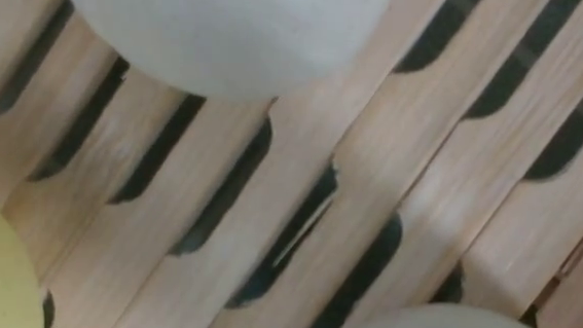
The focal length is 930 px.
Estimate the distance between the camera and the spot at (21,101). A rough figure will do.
7 inches
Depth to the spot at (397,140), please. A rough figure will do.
6 inches
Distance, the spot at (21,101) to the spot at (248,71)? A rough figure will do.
2 inches
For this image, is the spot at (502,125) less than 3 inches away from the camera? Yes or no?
No
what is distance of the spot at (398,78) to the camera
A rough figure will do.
6 inches
